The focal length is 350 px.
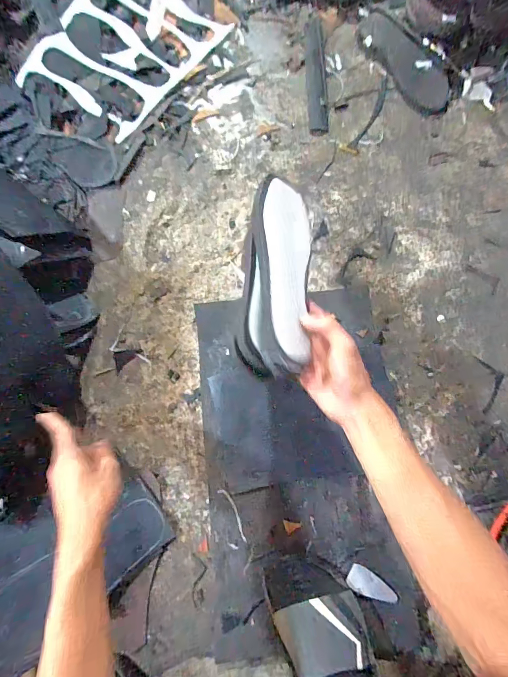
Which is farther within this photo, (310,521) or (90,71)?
(90,71)

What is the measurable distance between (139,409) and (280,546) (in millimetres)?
296

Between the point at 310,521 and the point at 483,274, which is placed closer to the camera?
the point at 310,521

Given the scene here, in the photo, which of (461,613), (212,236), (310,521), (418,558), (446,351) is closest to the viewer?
(461,613)

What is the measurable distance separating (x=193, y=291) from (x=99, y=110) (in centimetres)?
40.3

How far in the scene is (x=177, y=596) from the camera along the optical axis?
50.2cm

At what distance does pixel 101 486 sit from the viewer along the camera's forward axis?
362 millimetres

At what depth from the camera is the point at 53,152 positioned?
0.664m

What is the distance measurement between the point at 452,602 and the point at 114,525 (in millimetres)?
425

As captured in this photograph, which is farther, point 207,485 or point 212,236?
point 212,236

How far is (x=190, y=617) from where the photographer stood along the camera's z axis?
0.494 meters

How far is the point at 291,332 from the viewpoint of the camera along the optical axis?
0.359 metres

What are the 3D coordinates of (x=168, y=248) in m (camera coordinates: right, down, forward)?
(-0.151, -0.160, 0.621)

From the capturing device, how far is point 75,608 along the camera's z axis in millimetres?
310

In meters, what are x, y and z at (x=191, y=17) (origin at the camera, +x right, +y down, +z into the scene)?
(-0.125, -0.643, 0.697)

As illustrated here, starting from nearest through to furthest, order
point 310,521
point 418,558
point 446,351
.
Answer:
point 418,558 → point 310,521 → point 446,351

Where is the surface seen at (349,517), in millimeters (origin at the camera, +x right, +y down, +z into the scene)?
(141, 263, 514)

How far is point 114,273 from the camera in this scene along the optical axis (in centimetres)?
60.3

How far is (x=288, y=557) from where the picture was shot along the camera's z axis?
0.500 m

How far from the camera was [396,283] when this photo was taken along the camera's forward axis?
597 millimetres

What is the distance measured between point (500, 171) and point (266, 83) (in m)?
0.465

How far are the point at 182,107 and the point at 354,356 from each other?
0.593 metres

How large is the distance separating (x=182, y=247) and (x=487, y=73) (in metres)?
0.676
